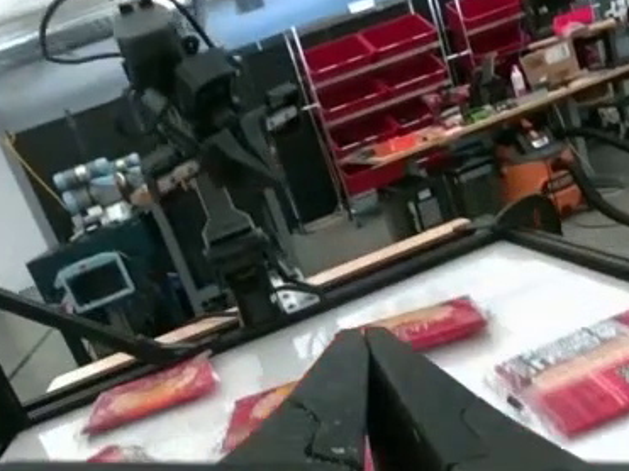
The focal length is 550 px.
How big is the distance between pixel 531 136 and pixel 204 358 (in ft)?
9.769

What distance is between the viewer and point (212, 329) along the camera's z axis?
788mm

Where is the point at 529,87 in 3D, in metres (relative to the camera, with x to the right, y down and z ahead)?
(1.367, -0.940, 3.541)

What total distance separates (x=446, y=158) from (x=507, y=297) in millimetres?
2803

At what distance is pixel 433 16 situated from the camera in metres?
4.370

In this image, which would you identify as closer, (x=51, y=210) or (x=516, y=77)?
(x=516, y=77)

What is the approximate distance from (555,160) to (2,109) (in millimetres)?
4216

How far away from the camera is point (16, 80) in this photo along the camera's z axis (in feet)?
14.622

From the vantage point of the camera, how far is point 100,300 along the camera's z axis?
274.5cm

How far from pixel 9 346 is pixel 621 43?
4615 millimetres

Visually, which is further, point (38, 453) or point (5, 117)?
point (5, 117)

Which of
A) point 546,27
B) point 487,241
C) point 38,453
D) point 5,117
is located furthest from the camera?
point 5,117

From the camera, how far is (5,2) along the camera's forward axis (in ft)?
12.830

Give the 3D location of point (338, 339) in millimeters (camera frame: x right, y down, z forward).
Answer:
(4, 19, 98)

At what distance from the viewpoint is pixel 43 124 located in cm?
435.0

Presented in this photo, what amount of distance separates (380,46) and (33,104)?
2855 millimetres

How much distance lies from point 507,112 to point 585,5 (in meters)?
1.619

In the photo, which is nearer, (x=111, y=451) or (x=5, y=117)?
(x=111, y=451)

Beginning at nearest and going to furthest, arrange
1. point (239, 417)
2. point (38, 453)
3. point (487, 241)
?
point (239, 417), point (38, 453), point (487, 241)

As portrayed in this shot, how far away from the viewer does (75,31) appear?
4.140 metres

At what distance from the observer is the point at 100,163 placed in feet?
9.311

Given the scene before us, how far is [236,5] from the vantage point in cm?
471.3

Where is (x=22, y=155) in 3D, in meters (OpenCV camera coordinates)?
(-2.294, -0.631, 4.283)
